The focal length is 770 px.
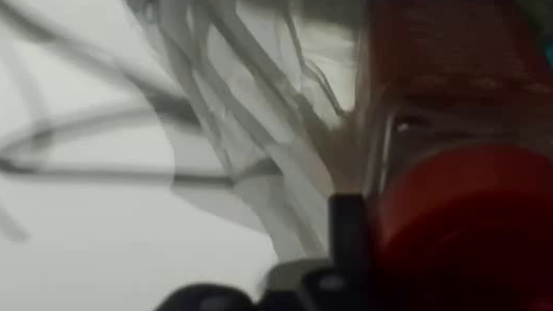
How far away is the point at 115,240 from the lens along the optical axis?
1.050ft

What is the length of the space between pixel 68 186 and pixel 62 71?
0.165 feet

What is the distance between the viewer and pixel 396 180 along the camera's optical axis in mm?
142

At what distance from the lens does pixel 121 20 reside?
0.869 ft

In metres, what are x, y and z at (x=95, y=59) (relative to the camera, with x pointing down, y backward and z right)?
(-0.034, -0.274, -0.063)

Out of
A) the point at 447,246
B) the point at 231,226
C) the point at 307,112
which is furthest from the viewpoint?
the point at 231,226

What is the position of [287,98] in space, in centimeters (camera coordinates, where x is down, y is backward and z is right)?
(-1.8, -24.4, 0.4)

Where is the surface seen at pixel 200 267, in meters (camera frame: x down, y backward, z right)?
(0.047, -0.328, -0.031)

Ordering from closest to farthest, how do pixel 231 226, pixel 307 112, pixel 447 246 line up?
1. pixel 447 246
2. pixel 307 112
3. pixel 231 226

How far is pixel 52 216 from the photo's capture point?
0.313m

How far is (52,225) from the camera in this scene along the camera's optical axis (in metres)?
0.316

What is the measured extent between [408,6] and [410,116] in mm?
42

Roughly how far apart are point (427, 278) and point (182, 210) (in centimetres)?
18.8

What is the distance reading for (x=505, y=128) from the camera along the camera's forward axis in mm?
145

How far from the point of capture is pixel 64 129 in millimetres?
290

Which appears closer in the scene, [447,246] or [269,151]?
[447,246]

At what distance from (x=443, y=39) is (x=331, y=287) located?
68 millimetres

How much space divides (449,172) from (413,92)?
0.069ft

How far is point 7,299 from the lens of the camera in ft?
1.115

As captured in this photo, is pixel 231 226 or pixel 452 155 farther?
pixel 231 226

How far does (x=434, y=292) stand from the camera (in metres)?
0.135

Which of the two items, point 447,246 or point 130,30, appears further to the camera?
point 130,30
